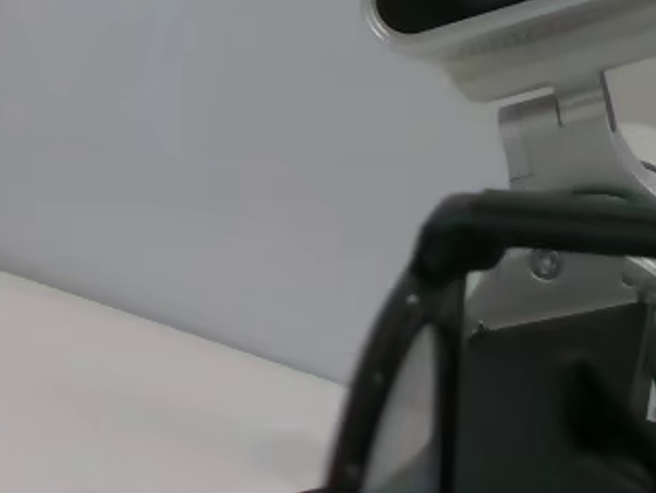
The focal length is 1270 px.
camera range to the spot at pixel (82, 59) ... 0.795 metres.
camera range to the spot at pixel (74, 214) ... 0.808 metres.
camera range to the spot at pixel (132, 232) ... 0.802 metres.
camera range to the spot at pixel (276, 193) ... 0.780 metres.
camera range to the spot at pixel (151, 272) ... 0.803 metres.
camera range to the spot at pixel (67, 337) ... 0.728 metres.
